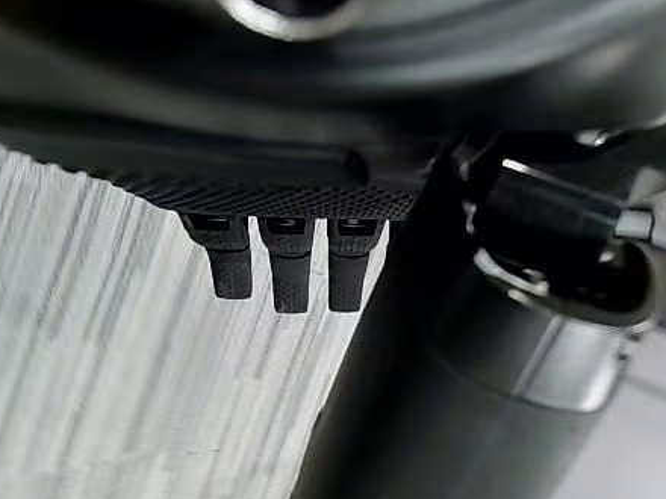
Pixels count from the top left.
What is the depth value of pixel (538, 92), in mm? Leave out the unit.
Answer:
51
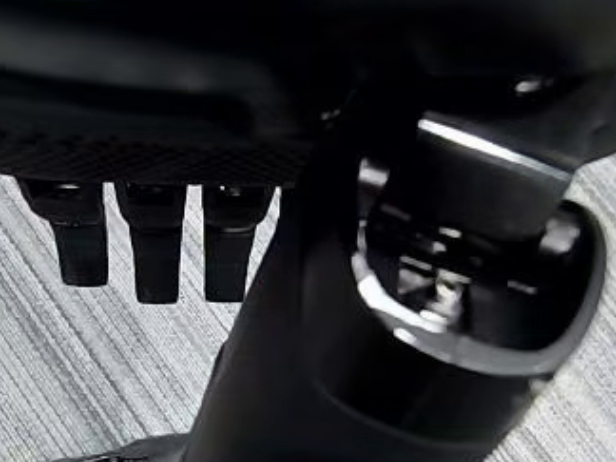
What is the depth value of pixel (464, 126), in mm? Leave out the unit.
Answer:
56
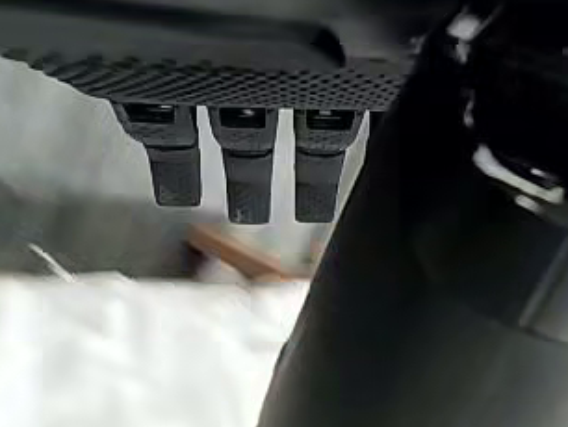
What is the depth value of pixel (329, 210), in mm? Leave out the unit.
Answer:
173
